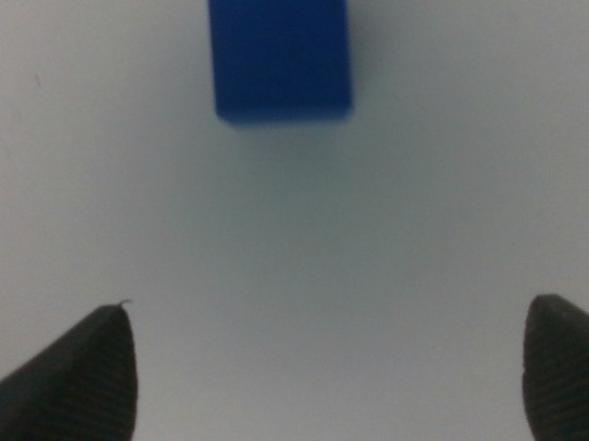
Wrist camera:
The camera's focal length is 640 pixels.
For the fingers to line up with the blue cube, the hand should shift 13 millimeters to the left.
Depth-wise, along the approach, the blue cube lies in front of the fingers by 131 millimeters.
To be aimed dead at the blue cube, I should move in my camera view up.
